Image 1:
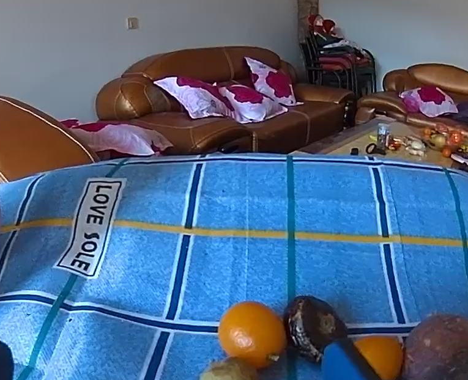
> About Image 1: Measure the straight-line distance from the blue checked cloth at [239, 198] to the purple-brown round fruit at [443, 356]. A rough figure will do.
0.2 m
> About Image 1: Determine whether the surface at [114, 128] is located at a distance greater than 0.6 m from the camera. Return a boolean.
true
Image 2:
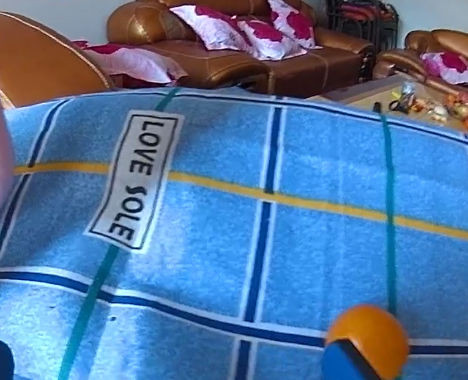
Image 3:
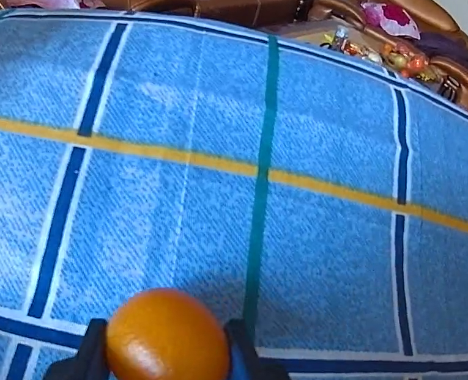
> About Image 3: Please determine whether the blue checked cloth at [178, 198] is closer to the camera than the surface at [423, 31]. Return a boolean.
true
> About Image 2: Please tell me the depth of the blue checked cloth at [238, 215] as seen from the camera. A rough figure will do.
0.2 m
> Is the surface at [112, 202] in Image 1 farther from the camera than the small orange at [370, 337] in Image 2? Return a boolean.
true
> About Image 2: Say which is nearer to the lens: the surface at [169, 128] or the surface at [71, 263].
the surface at [71, 263]
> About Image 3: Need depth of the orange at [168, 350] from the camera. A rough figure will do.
0.1 m
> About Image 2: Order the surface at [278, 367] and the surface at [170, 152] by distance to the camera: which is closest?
the surface at [278, 367]
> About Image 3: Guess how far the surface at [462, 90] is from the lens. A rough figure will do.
2.6 m
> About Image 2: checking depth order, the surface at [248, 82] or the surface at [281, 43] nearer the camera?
the surface at [248, 82]
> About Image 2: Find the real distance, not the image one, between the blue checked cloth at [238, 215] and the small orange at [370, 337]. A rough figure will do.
0.1 m
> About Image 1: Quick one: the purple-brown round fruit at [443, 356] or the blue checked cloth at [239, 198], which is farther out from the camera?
the blue checked cloth
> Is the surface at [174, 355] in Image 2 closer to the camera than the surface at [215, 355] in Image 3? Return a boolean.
false
